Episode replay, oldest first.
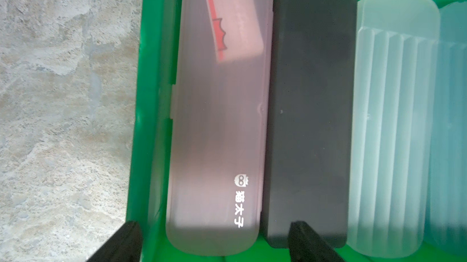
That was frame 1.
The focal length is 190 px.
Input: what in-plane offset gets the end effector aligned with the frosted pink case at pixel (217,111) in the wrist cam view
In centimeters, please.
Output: 0.1 centimetres right and 2.8 centimetres up
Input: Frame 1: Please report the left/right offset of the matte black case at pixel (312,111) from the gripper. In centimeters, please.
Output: 7.5 centimetres right
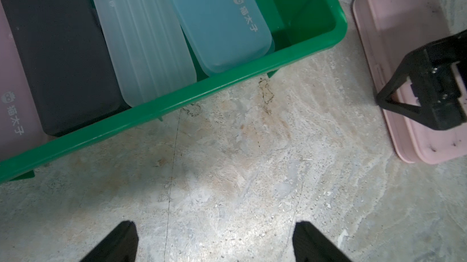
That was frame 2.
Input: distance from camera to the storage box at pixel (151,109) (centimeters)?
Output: 14.4 centimetres
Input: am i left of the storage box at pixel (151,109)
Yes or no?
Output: No
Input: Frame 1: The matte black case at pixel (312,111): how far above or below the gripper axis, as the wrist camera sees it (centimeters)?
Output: 2.7 centimetres up
